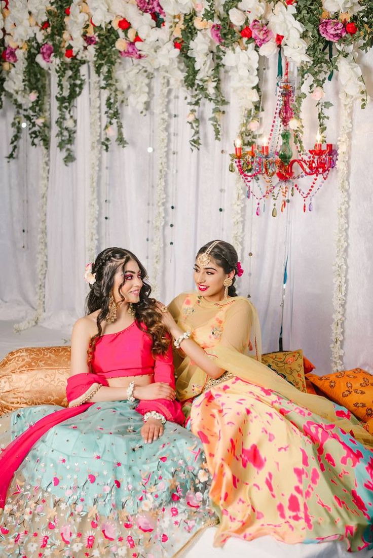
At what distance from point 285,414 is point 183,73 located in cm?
347

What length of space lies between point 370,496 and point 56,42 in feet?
16.3

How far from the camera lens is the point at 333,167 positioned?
445cm

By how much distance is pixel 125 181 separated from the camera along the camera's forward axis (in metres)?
5.89

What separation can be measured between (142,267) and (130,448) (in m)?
0.99

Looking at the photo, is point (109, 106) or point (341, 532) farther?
point (109, 106)

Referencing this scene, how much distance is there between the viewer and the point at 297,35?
4.25 metres

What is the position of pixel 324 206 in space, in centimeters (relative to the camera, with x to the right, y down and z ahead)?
(104, -55, 457)

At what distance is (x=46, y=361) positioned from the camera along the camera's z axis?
3311mm

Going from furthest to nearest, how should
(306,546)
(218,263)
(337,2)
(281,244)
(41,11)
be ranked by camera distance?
(41,11) → (281,244) → (337,2) → (218,263) → (306,546)

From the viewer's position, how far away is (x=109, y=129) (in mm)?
5719

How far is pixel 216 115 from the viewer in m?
5.00

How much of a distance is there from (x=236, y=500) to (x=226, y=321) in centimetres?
102

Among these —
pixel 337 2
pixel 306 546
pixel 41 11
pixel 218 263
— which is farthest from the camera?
pixel 41 11

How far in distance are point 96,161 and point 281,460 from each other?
412 centimetres

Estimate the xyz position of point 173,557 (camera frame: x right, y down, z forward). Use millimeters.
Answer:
(-50, 1040, 2260)

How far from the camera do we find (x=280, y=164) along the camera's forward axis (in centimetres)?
459

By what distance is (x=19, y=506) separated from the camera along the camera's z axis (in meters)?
2.41

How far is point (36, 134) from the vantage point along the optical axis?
632 cm

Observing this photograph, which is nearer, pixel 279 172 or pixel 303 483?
pixel 303 483

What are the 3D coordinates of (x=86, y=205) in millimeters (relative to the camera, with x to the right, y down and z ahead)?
(-983, -728, 5980)

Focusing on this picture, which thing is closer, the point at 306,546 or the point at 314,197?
the point at 306,546

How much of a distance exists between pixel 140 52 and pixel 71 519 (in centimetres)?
413
